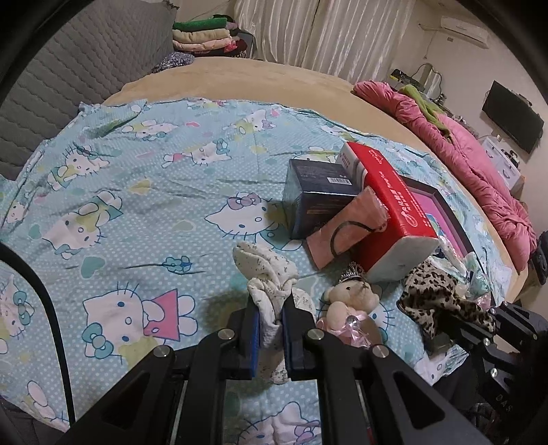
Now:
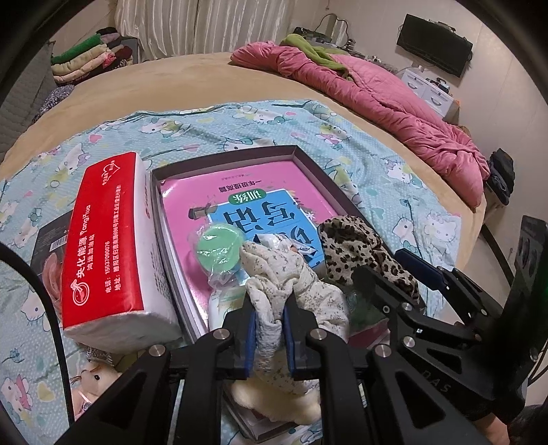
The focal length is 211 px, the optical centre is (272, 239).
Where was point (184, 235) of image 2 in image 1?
hidden
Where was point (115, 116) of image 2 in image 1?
[286, 103]
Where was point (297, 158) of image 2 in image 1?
[435, 198]
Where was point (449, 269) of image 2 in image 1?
[502, 299]
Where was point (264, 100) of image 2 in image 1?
[399, 142]
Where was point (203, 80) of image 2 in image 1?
[343, 103]
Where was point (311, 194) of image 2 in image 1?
[443, 224]
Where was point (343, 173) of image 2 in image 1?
[457, 217]
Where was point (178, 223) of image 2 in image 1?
hidden
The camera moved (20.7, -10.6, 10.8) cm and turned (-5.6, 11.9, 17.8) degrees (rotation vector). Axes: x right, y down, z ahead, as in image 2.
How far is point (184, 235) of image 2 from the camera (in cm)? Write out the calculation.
Match in image 1: hidden, so can't triangulate
Depth by eye ≈ 21.7 cm
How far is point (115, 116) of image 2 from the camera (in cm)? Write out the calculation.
Match in image 1: (286, 103)
Lens distortion: too large to triangulate
Depth by eye ≈ 36.5 cm
